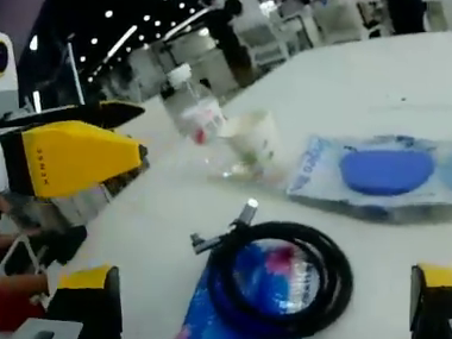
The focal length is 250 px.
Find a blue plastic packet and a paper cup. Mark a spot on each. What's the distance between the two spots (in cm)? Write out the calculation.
Blue plastic packet: at (276, 281), depth ≈ 19.5 cm
Paper cup: at (250, 135), depth ≈ 29.6 cm
Gap across the image ≈ 13.4 cm
Depth gap = 29.6 − 19.5 = 10.1 cm
Distance = √(gap across the image² + depth gap²) = √(13.4² + 10.1²) = 16.8 cm
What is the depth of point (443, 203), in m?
0.170
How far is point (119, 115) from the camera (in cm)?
19.6
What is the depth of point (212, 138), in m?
0.345
